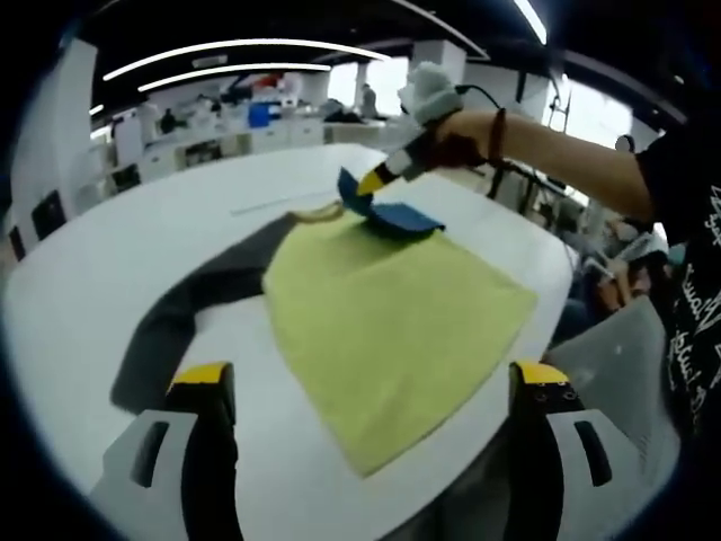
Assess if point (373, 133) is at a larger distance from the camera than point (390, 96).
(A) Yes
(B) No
B
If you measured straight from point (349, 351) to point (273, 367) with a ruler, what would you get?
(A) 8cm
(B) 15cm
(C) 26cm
A
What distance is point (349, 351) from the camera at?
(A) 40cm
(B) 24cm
B
